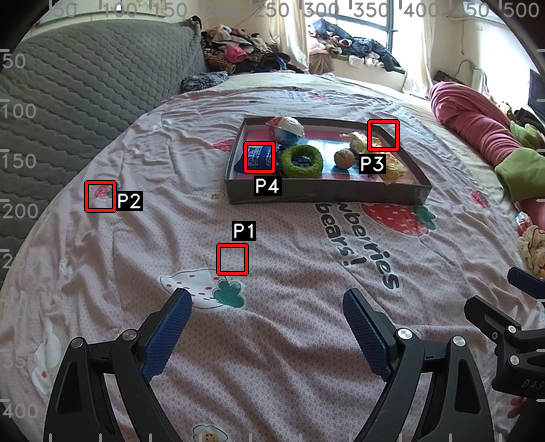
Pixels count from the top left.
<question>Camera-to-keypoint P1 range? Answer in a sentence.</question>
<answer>In this image, the depth of keypoint P1 is roughly 20.4 centimetres.</answer>
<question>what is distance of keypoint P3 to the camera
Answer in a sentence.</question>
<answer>The z-distance from the camera to keypoint P3 is 37.9 centimetres.</answer>
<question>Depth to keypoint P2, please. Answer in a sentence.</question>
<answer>The z-distance from the camera to keypoint P2 is 27.3 centimetres.</answer>
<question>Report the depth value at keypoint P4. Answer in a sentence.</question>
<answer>In this image, the depth of keypoint P4 is roughly 29.7 centimetres.</answer>
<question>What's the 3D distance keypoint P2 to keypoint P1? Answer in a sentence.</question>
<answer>In the real scene, keypoint P2 and keypoint P1 are separated by 27.9 centimetres, point to point.</answer>
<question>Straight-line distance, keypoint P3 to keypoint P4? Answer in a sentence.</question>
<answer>Keypoint P3 and keypoint P4 sit about 29.8 centimetres from each other.</answer>
